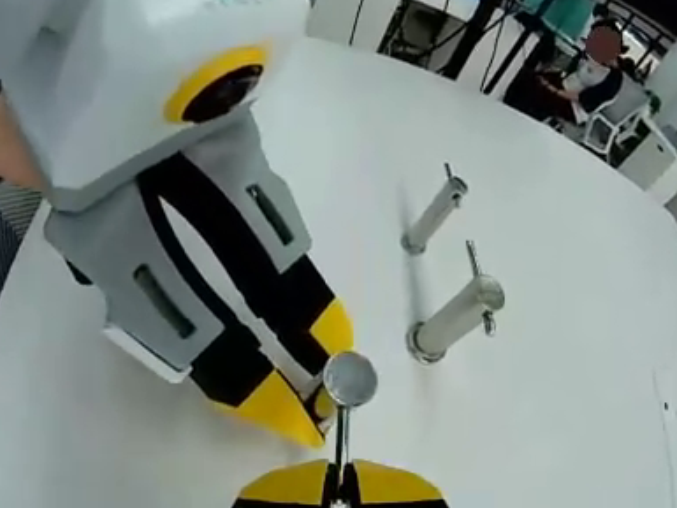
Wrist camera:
Q1. Depth of point column 232, row 420 from the viewer (cm)? Just the number.
A1. 14

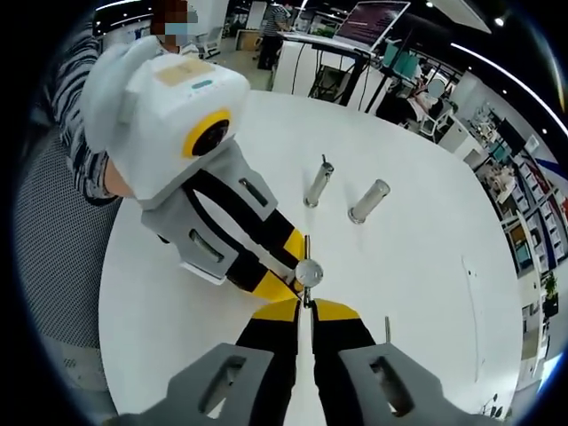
Q2. Depth of point column 255, row 163 from the viewer (cm)? Just the number.
A2. 25

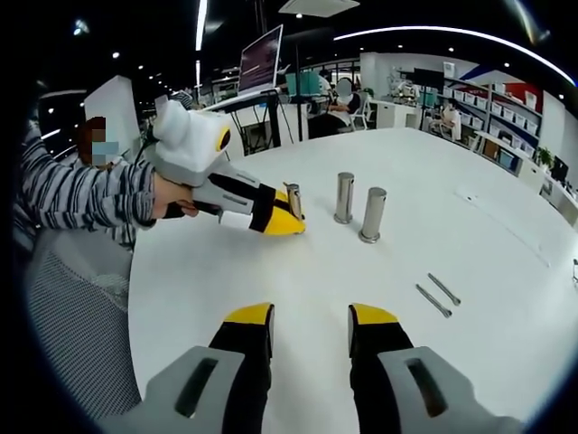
Q3. Depth of point column 245, row 234 from the viewer (cm)? Just the number.
A3. 24

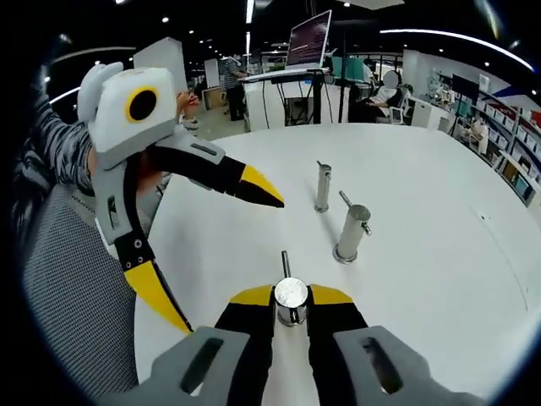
Q4. Depth of point column 273, row 118 from the viewer (cm)? Just the number.
A4. 183

